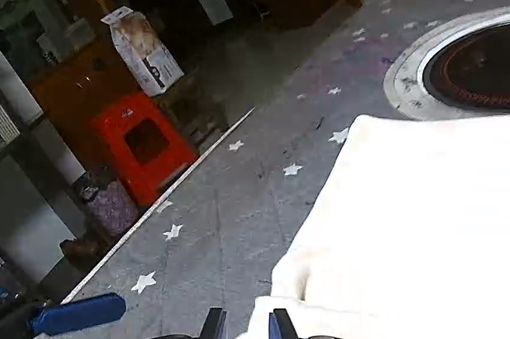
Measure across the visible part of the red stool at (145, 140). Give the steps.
True span ≈ 32.9 cm
Edge pixels: (114, 168), (168, 121)
Apparent span = √((168 − 114)² + (168 − 121)²) = 72 px
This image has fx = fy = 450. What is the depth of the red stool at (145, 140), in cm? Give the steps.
Distance = focal length × true span / apparent span = 450 × 32.9 / 72 = 205.6 cm
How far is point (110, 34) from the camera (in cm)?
212.9
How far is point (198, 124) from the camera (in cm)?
233.6
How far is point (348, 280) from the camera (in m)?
0.247
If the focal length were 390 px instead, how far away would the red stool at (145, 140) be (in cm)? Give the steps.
Distance = focal length × true span / apparent span = 390 × 32.9 / 72 = 178.2 cm
